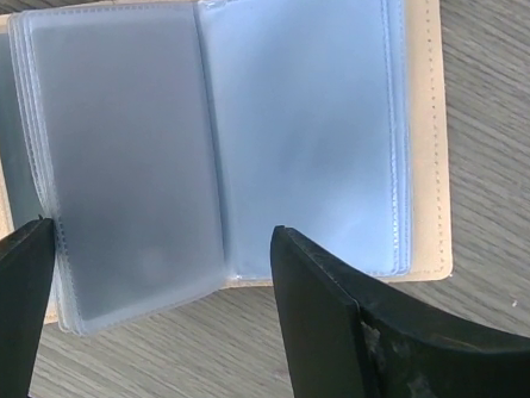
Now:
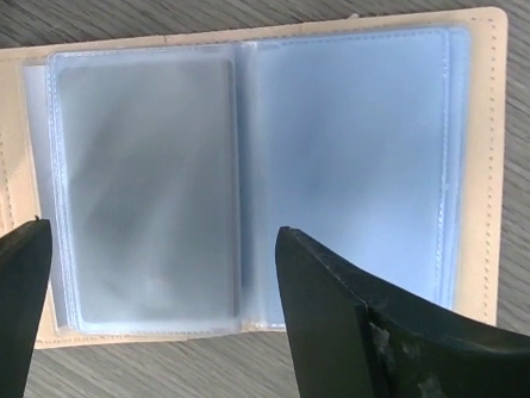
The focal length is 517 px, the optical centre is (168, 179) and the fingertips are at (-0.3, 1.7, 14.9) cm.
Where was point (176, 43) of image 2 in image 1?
[129, 4]
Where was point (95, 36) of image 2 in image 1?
[44, 7]
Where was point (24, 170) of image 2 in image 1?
out of view
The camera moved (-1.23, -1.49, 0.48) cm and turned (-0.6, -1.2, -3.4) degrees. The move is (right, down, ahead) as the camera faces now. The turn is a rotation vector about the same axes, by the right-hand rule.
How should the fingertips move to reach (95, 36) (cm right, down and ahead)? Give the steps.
Match in image 1: (44, 7)
Lens distortion: small
With the camera's turn undone = (44, 7) rotated by (0.6, 1.2, 3.4) degrees = (66, -5)
Shift in y = -5 − 36 = -41 px
Pixels from centre = -5 − 179 = -184 px
Depth = (focal length × move down − pixels from centre × move ahead) ÷ shift = (517 × (-1.49) − (-184) × 0.48) ÷ (-41) = (-770.33 − (-88.32)) ÷ (-41) = -682.01 ÷ (-41) = 16.6 cm
Right of the camera = (x − centre x) × depth ÷ focal length = (95 − 168) × 16.6 ÷ 517 = -2.3 cm
Down from the camera = (y − centre y) × depth ÷ focal length = (36 − 179) × 16.6 ÷ 517 = -4.6 cm
From the fingertips = (right, down, depth) − fingertips = (-2.3, -4.6, 16.6) − (-0.3, 1.7, 14.9) = (-2.0, -6.3, 1.7) cm
Between the fingers? no
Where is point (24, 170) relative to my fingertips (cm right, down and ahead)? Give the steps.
Match in image 1: out of view, so can't triangulate
Depth by eye ≈ 17.0 cm
Right of the camera = (x − centre x) × depth ÷ focal length = (24 − 168) × 17.0 ÷ 517 = -4.7 cm
Down from the camera = (y − centre y) × depth ÷ focal length = (170 − 179) × 17.0 ÷ 517 = -0.3 cm
From the fingertips = (right, down, depth) − fingertips = (-4.7, -0.3, 17.0) − (-0.3, 1.7, 14.9) = (-4.4, -2.0, 2.1) cm
Between the fingers? no
